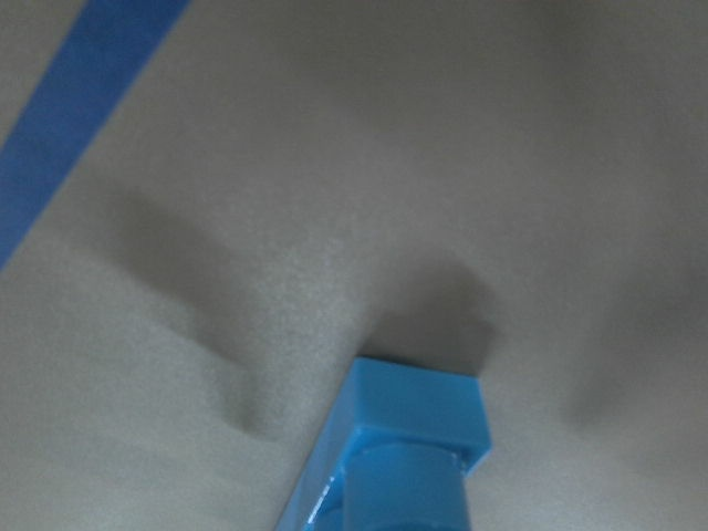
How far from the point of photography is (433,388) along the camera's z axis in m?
0.12

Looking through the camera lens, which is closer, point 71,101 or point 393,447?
point 71,101

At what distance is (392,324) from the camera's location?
0.383 feet

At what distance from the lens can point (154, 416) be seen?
14.2 cm

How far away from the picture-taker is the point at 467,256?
0.337ft

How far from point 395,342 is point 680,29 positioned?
0.08 metres

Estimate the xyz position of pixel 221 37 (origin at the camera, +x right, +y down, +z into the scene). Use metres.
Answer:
(-0.019, -0.033, 0.074)

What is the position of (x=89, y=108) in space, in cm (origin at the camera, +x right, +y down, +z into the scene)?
(-4.2, -2.5, 8.1)

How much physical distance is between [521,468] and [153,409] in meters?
0.11

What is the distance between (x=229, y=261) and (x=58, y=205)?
0.03 m

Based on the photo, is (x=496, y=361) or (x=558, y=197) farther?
(x=496, y=361)

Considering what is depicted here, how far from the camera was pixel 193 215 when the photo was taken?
3.74 inches

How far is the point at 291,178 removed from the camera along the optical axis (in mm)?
90

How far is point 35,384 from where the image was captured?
0.430 ft

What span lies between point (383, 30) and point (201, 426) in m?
0.12

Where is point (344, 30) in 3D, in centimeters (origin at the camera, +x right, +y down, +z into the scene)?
(-0.1, -3.4, 7.3)

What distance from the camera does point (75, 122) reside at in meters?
0.08

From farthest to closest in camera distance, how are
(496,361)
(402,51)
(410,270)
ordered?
(496,361)
(410,270)
(402,51)

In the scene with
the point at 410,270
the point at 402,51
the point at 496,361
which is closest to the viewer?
the point at 402,51

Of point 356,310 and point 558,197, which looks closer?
point 558,197

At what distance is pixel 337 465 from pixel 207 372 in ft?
0.13

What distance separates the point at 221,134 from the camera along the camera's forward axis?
3.31 inches

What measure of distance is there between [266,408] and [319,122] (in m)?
0.09
